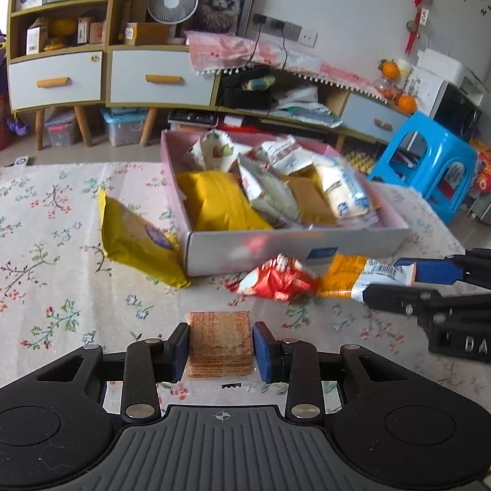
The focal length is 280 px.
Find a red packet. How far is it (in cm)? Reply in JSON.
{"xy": [275, 281], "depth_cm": 20.6}
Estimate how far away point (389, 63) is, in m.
0.972
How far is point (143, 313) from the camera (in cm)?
20.2
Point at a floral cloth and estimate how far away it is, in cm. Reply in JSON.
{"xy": [15, 264], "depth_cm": 20.3}
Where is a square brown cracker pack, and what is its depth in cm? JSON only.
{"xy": [219, 332], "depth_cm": 13.9}
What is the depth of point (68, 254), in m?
0.223
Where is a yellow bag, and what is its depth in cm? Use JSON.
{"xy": [136, 241], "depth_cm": 18.2}
